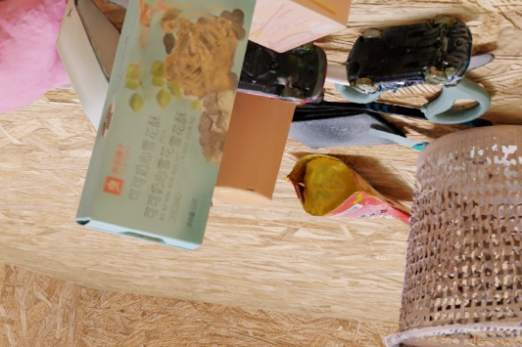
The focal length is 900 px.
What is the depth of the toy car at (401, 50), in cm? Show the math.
Edge pixels: (346, 62), (472, 48)
Actual span across the line of sight ≈ 9.4 cm
Apparent span = √((472 - 346)² + (62 - 48)²) = 127 px
Depth = focal length × actual span / apparent span = 900 × 9.4 / 127 = 66.6 cm
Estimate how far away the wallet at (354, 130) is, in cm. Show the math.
Edge pixels: (289, 127), (405, 135)
Actual span across the line of sight ≈ 11.8 cm
Apparent span = √((405 - 289)² + (135 - 127)²) = 116 px
Depth = focal length × actual span / apparent span = 900 × 11.8 / 116 = 91.6 cm
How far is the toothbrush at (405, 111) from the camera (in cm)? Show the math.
Edge pixels: (294, 113), (489, 121)
Actual span across the line of sight ≈ 18.2 cm
Apparent span = √((489 - 294)² + (121 - 113)²) = 195 px
Depth = focal length × actual span / apparent span = 900 × 18.2 / 195 = 84.0 cm
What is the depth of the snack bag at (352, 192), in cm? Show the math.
Edge pixels: (299, 201), (409, 210)
Actual span across the line of sight ≈ 13.8 cm
Apparent span = √((409 - 299)² + (210 - 201)²) = 110 px
Depth = focal length × actual span / apparent span = 900 × 13.8 / 110 = 112.9 cm
